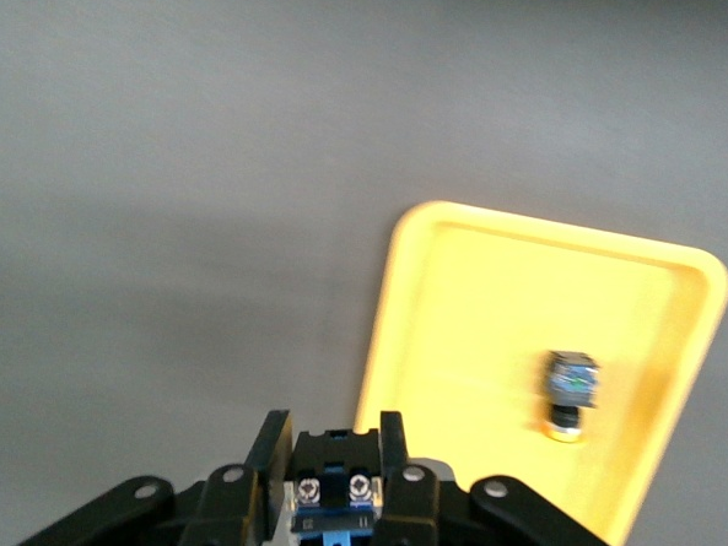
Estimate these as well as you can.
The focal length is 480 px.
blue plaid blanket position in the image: Not in view.
yellow-capped black-blue push-button in frame: Yes.
